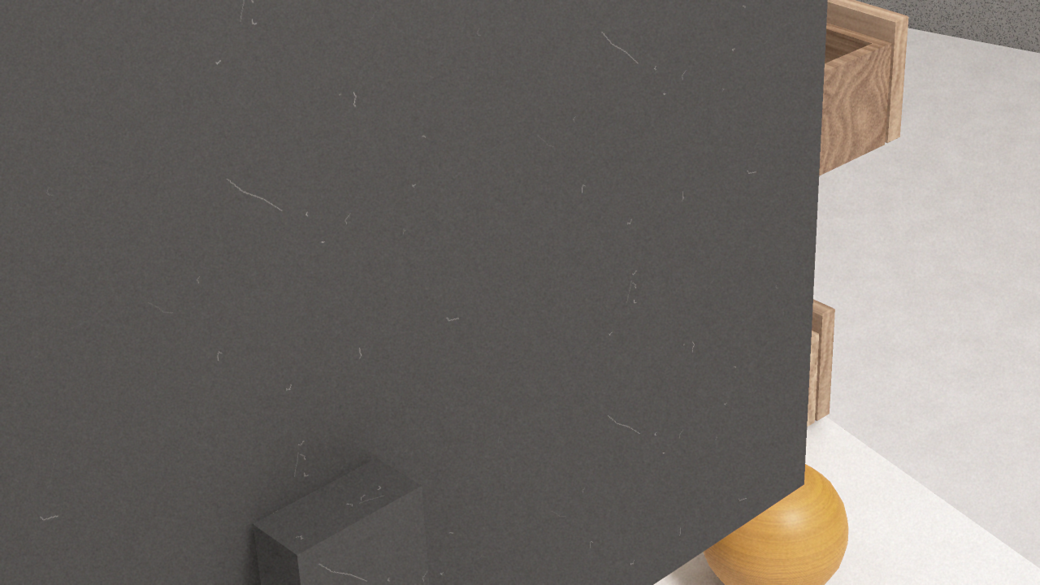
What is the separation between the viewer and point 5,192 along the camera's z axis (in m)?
0.511

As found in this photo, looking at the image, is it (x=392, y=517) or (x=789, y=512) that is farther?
(x=789, y=512)

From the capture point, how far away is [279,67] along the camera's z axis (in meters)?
0.564

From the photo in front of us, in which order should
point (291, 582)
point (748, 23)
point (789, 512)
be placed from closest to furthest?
point (291, 582), point (748, 23), point (789, 512)

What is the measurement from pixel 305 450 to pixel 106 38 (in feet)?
0.574

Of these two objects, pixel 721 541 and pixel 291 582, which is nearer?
pixel 291 582

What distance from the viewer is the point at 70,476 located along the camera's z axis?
561mm

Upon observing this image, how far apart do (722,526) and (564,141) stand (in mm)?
245

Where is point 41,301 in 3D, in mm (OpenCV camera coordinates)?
(-141, 3, 531)

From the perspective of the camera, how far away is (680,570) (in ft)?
3.406

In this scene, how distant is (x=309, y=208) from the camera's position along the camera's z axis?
0.593 metres

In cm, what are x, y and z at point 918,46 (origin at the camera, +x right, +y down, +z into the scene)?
(86.0, -53.1, 390.6)

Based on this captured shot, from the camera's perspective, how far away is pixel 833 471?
111.8 cm

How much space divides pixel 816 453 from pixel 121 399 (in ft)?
2.144

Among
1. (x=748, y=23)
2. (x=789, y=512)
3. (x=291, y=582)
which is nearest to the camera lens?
(x=291, y=582)

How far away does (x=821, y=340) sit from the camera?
3.690 feet

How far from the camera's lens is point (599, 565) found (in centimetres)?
77.6

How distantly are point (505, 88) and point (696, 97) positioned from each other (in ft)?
0.352

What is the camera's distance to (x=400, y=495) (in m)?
0.632

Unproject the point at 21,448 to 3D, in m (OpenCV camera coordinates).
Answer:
(-0.150, 0.047, 0.544)

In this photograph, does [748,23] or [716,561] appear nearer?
[748,23]

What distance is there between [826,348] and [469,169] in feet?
1.778
